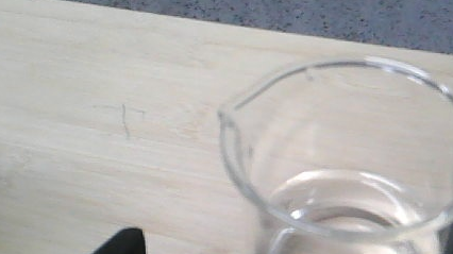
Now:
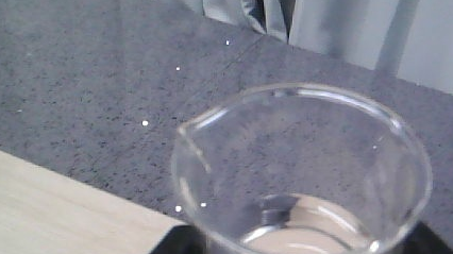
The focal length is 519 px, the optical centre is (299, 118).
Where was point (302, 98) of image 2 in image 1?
moved
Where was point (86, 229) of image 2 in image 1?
[63, 37]
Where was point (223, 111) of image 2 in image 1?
moved
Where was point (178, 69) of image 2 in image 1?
out of view
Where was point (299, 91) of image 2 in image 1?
moved
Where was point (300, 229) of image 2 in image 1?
moved
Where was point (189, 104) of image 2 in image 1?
out of view
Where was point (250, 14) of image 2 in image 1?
out of view
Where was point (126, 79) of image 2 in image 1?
out of view
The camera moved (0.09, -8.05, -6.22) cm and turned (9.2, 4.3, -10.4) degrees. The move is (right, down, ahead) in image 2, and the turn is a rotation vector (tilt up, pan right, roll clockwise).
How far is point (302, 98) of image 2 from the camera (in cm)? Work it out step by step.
In image 1: it moved, so can't triangulate
Depth ~ 11.3 cm
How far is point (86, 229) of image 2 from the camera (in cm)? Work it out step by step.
In image 1: (63, 37)
Lens distortion: small
With the camera's turn undone = (63, 37) rotated by (-9.2, -4.3, 10.4) degrees = (31, 74)
Disparity in y = 74 - 229 = -155 px
Pixels from centre = 74 - 118 = -44 px
Depth = (focal length * move down - pixels from centre * move ahead) / disparity = (519 * (-8.05) - (-44) * (-6.22)) / (-155) = (-4177.95 - 273.68) / (-155) = -4451.63 / (-155) = 28.7 cm
